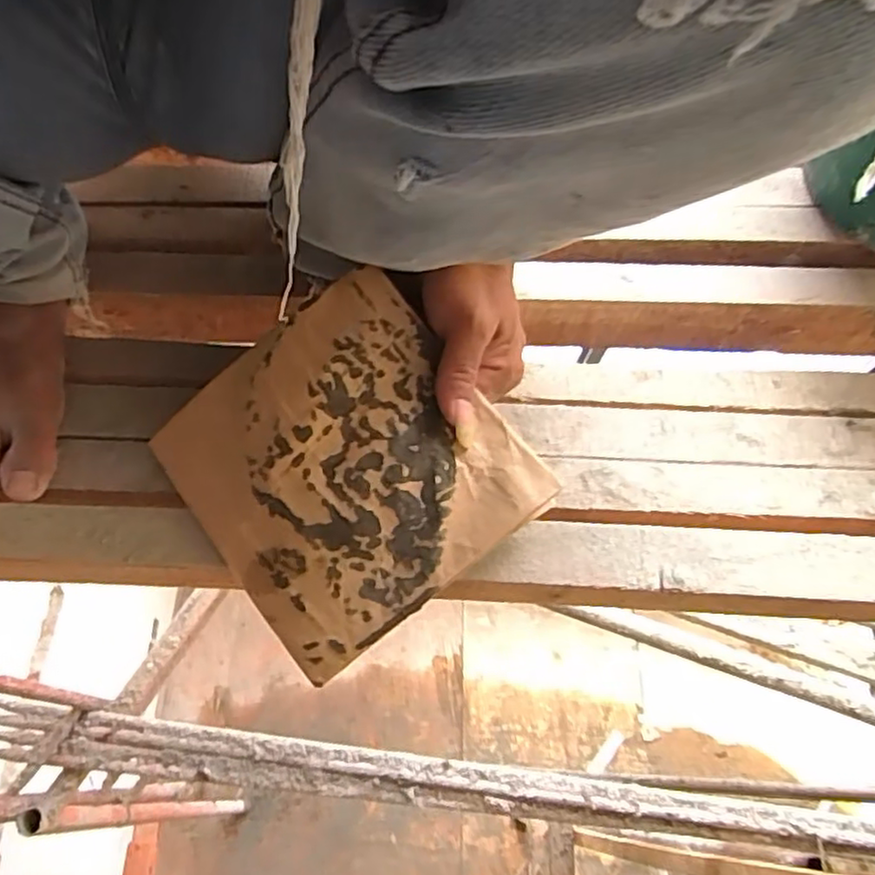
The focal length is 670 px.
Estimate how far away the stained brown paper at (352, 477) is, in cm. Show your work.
Endpoints: (247, 596), (489, 403)
Physical span ≈ 17.0 cm
Apparent span = √((489 − 247)² + (596 − 403)²) = 310 px
Distance from the camera = focal length × physical span / apparent span = 670 × 17.0 / 310 = 36.7 cm
